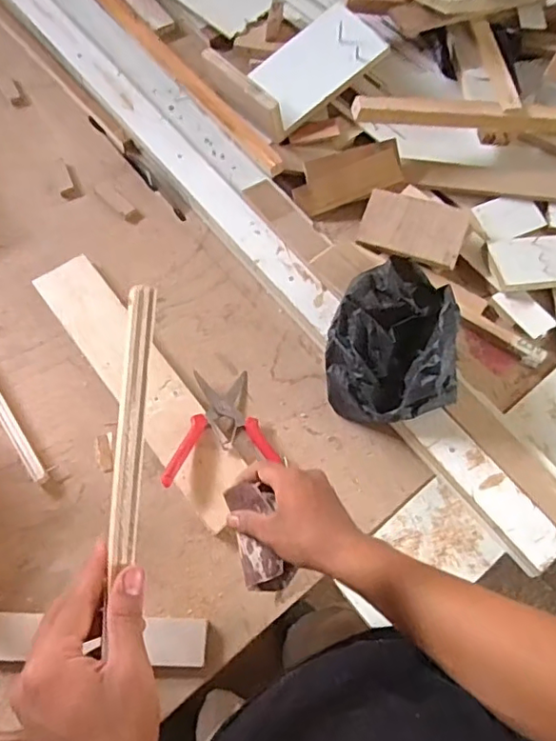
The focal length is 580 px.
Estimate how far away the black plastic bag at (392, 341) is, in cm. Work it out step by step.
Edge pixels: (392, 255), (392, 423)
Physical size ≈ 21.0 cm
Apparent size = 423 - 255 = 168 px
Distance = focal length · physical size / apparent size = 580 · 21.0 / 168 = 72.5 cm
